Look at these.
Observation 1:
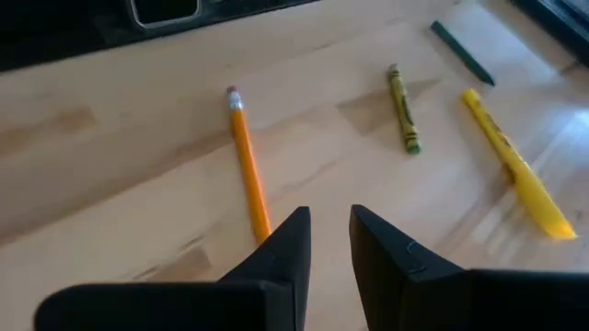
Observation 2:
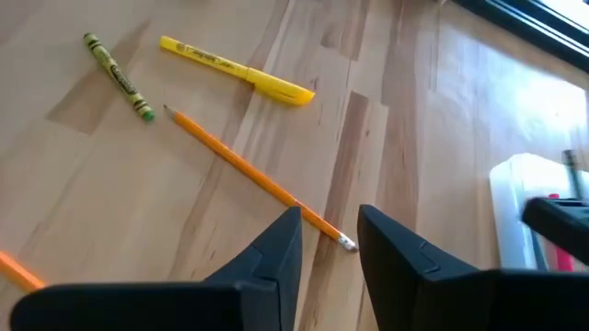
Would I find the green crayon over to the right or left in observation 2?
left
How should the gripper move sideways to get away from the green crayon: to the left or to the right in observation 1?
left
